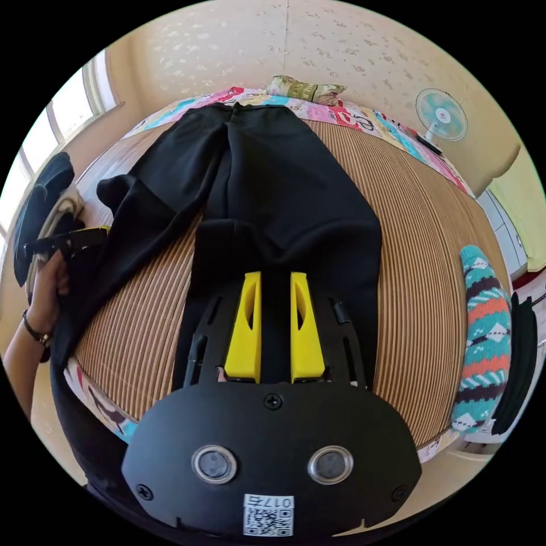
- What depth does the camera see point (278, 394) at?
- Close to 46 mm.
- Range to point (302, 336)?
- 74 mm, roughly.
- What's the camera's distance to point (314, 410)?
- Roughly 41 mm from the viewpoint.
